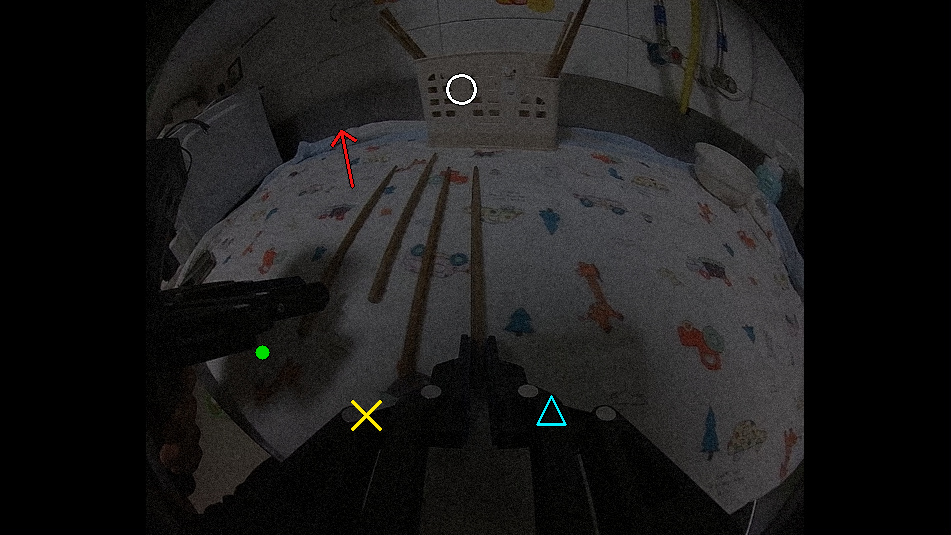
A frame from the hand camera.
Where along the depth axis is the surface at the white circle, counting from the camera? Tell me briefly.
26.5cm.
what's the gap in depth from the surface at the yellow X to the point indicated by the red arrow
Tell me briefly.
The point indicated by the red arrow sits 36.9cm further back.
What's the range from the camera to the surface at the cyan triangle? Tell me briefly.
It's 6.7cm away.
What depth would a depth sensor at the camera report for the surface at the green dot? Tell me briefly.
Close to 13.3cm.
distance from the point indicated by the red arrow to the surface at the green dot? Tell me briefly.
Somewhere around 50.7cm.
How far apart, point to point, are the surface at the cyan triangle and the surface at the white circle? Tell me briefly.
Just about 35.4cm.
